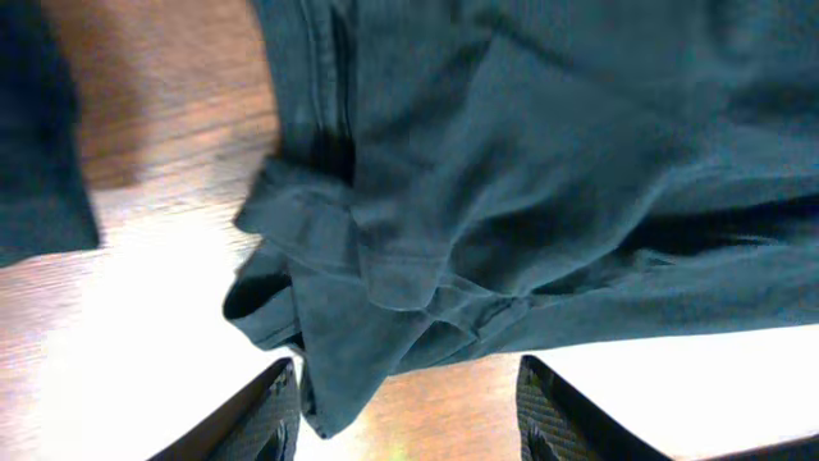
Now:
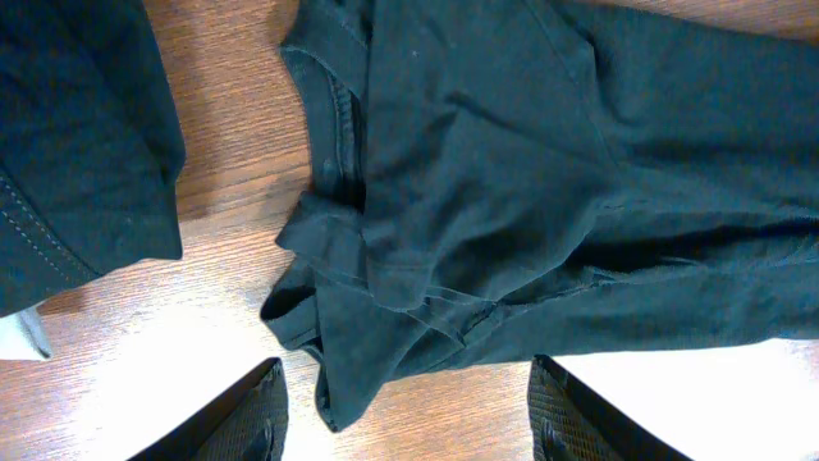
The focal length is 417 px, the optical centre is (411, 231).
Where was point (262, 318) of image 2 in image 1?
[226, 317]
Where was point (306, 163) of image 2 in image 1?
[270, 111]
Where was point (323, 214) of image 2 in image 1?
[296, 187]
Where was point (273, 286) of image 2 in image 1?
[236, 273]
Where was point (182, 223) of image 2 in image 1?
[99, 194]
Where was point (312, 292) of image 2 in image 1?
[288, 282]
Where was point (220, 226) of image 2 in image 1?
[155, 197]
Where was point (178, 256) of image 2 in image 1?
[93, 245]
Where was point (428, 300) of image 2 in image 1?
[437, 290]
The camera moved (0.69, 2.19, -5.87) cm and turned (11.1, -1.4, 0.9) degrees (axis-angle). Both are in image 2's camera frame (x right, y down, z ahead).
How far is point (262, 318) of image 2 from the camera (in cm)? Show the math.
Same point in image 1: (226, 317)
Lens distortion: small
Corrected for the turn = (226, 317) rotated by (-11.1, 1.4, -0.9) degrees = (229, 407)
Parallax in y = 407 − 318 = 89 px
Pixels from centre = 407 − 231 = 176 px
Depth = (focal length × move down − pixels from centre × move ahead) / parallax = (417 × 2.19 − 176 × (-5.87)) / 89 = (913.23 − (-1033.12)) / 89 = 1946.35 / 89 = 21.9 cm
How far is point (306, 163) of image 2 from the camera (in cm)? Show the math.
Same point in image 1: (270, 111)
Lens distortion: small
Corrected for the turn = (270, 111) rotated by (-11.1, 1.4, -0.9) degrees = (285, 197)
Parallax in y = 197 − 163 = 34 px
Pixels from centre = 197 − 231 = -34 px
Depth = (focal length × move down − pixels from centre × move ahead) / parallax = (417 × 2.19 − (-34) × (-5.87)) / 34 = (913.23 − 199.58) / 34 = 713.65 / 34 = 21.0 cm
